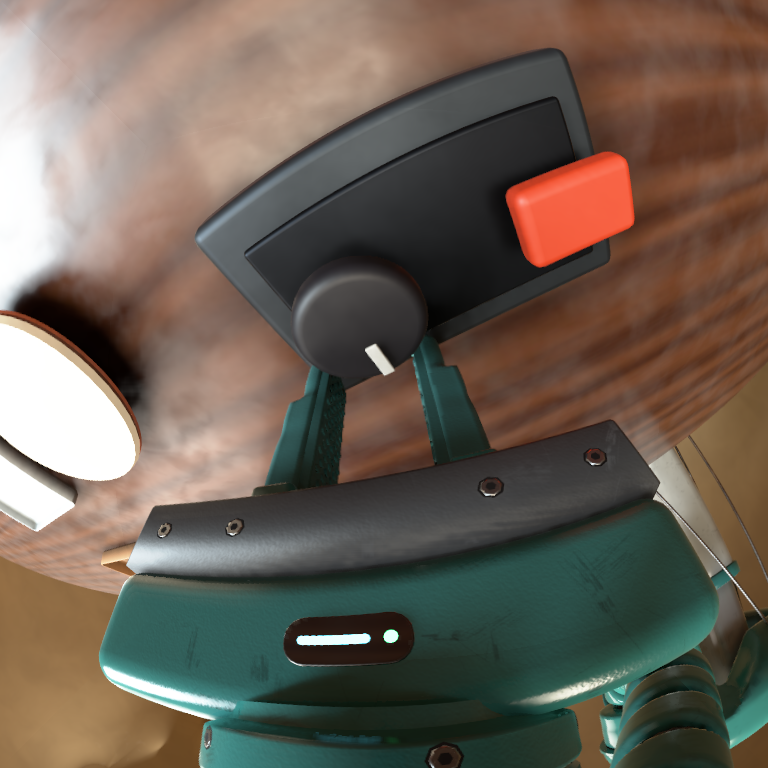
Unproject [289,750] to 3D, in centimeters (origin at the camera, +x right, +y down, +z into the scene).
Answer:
(-1.0, 3.9, 2.2)

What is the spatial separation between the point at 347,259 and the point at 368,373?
0.04 meters

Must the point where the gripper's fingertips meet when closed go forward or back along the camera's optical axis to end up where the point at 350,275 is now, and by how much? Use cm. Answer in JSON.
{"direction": "back", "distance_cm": 6.3}

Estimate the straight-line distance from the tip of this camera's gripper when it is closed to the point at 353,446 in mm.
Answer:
110

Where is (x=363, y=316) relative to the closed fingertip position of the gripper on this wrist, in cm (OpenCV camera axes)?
(-0.3, -1.2, -5.4)

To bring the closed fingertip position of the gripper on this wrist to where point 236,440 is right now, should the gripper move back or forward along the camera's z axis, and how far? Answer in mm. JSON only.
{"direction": "forward", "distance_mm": 72}

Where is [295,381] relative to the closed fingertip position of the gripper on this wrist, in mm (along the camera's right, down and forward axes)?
(-47, 6, 43)

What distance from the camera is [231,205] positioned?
0.10 meters

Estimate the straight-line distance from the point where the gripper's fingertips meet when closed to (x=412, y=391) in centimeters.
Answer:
6.8

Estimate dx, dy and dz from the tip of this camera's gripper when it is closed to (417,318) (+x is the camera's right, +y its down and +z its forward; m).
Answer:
(0.013, -0.012, -0.050)

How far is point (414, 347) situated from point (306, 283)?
3.9cm

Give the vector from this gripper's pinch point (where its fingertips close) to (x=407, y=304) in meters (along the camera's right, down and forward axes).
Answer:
(0.010, -0.015, -0.054)

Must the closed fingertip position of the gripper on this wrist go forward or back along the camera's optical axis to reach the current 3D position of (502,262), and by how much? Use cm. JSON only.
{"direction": "back", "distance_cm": 3.1}

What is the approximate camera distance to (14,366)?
11.1 cm

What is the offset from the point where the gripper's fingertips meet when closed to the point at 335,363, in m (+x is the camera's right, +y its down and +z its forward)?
(-0.012, 0.001, -0.043)

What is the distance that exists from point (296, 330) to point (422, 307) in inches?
1.47

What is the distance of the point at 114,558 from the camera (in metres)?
0.34

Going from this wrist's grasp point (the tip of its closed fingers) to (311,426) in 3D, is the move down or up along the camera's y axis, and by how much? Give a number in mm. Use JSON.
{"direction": "down", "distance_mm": 21}

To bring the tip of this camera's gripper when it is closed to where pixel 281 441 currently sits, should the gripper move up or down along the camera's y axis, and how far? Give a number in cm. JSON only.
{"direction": "down", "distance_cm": 2.5}

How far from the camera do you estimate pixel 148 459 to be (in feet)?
0.74
